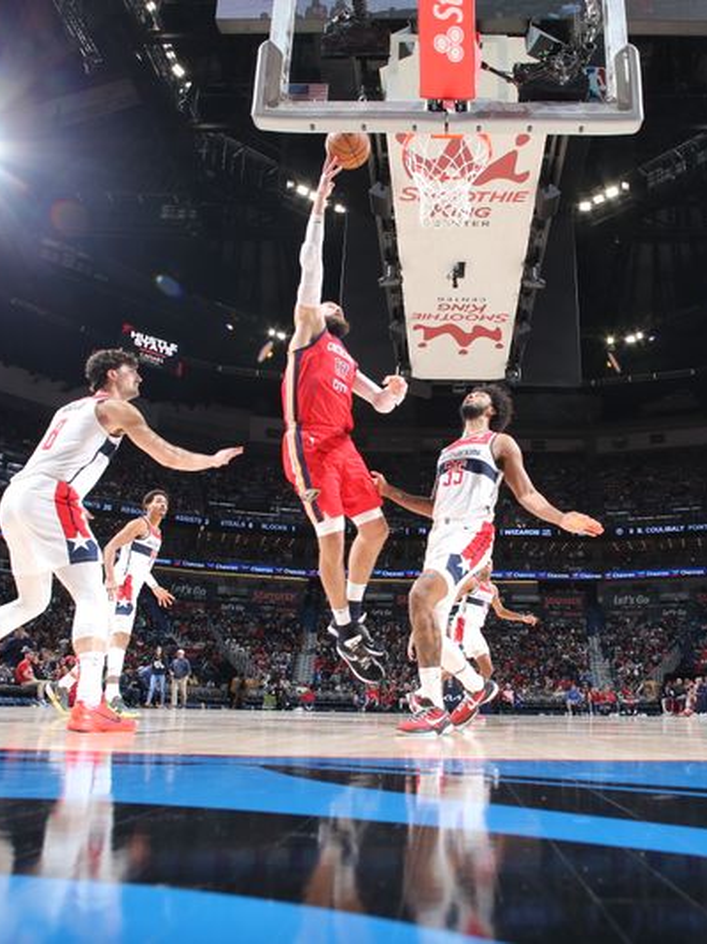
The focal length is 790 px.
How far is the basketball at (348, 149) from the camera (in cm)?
527.7
